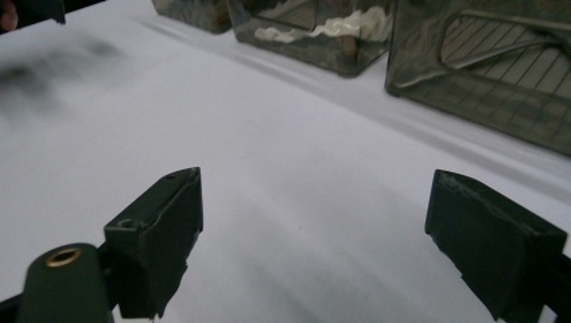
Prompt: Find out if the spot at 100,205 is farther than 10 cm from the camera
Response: yep

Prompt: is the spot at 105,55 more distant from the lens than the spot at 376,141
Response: yep

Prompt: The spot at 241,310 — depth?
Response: 12.2 cm

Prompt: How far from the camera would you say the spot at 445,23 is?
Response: 15.5 cm

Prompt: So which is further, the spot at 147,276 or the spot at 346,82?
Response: the spot at 346,82

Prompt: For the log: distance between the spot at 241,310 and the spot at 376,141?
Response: 11.9 cm

